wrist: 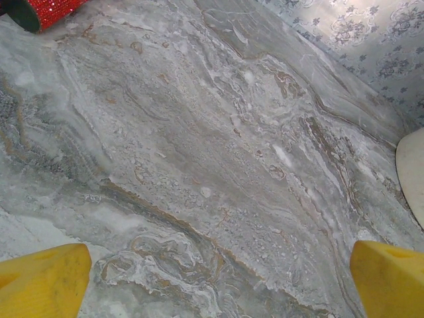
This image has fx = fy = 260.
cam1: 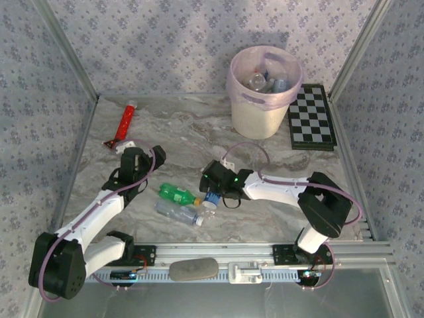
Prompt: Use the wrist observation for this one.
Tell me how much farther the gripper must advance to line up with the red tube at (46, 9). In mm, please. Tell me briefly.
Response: Roughly 172 millimeters.

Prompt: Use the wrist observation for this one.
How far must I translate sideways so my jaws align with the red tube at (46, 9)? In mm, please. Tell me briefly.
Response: Estimate: 141 millimeters left.

